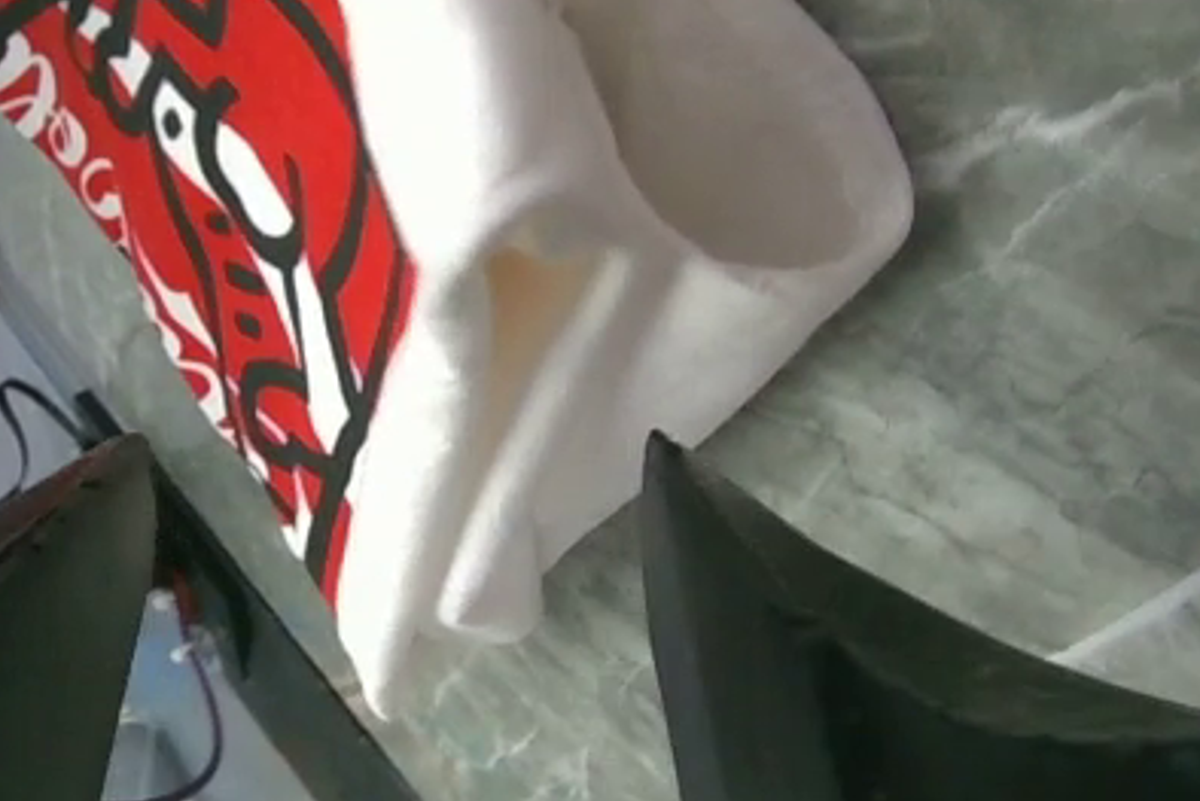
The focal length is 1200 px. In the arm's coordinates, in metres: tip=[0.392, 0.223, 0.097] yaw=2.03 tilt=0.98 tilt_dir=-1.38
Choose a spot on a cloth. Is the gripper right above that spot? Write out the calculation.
Cloth: at (482, 169)
Where the gripper would land: (737, 298)
Error right in the image ≈ -0.018 m
Error up in the image ≈ 0.025 m
Image right, in the arm's axes = (cos(yaw), sin(yaw)) = (cos(2.03), sin(2.03)) = (-0.443, 0.896)
Image up, in the arm's axes = (-sin(yaw), cos(yaw)) = (-0.896, -0.443)
Move = error right * image right + error up * image up = -0.018 * (-0.443, 0.896) + 0.025 * (-0.896, -0.443) = (-0.014, -0.027) m
Target = tip + move = (0.392, 0.223) + (-0.014, -0.027) = (0.378, 0.196) m
Length of the move = sqrt((-0.014)^2 + (-0.027)^2) = 0.030 m
Lined up (within 0.02 m)? 0.030 >= 0.02, so no
